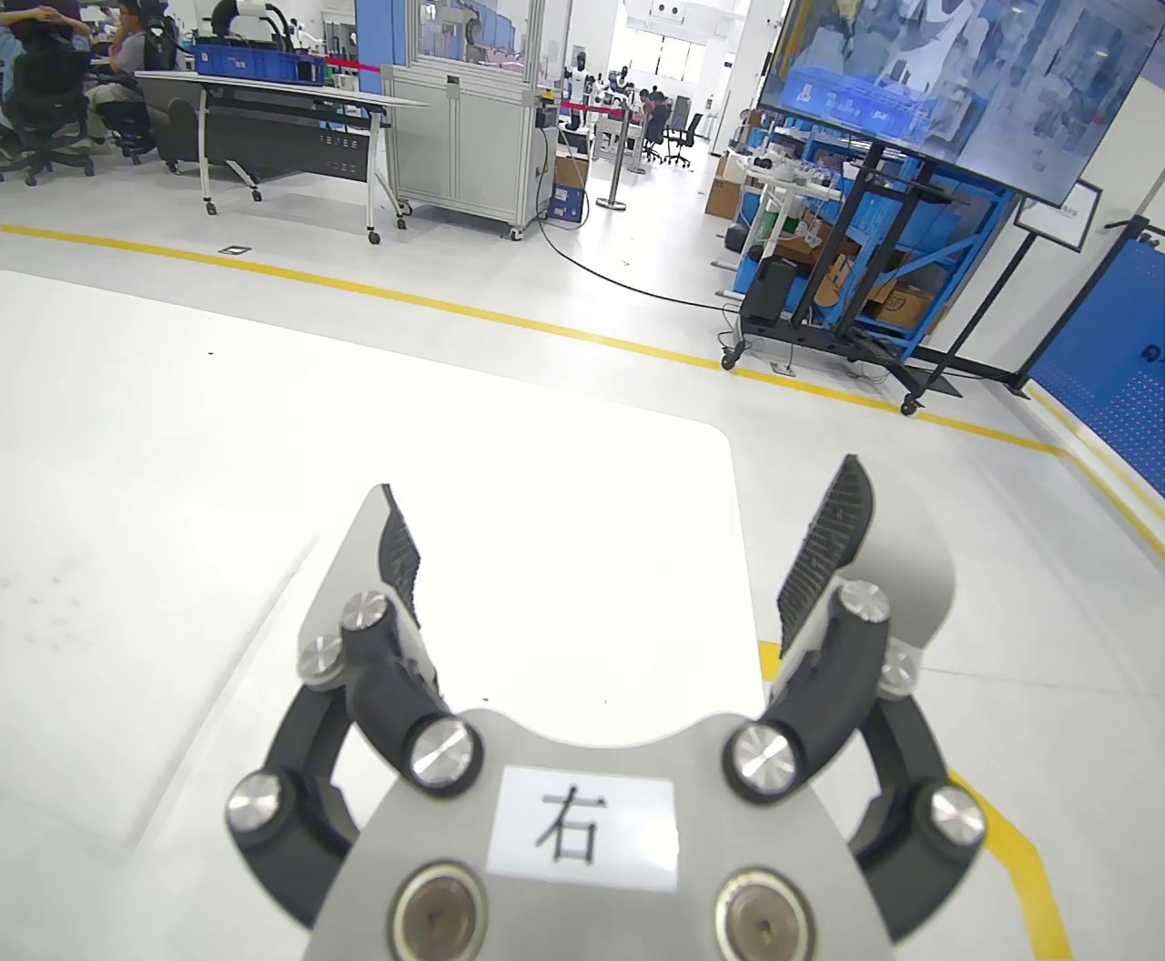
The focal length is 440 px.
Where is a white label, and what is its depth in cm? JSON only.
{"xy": [560, 825], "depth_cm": 5.3}
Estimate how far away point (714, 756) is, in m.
0.059
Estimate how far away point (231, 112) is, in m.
2.254
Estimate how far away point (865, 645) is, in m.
0.073
